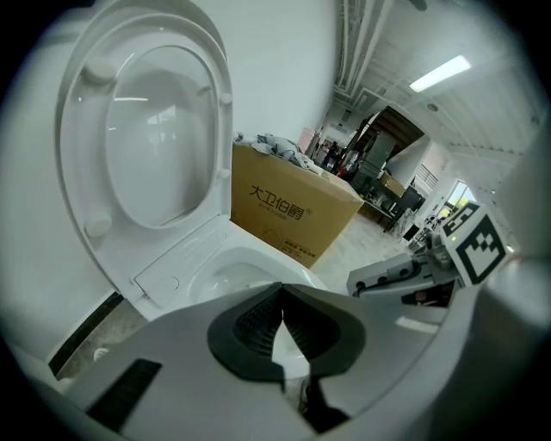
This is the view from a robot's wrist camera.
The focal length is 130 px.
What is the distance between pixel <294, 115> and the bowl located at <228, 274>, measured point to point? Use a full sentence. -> Pixel <294, 115> and the bowl located at <228, 274> sit about 167.4 centimetres from each other.
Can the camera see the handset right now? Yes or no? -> no
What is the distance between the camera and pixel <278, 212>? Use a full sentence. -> The camera sees pixel <278, 212> at a depth of 78.4 centimetres.
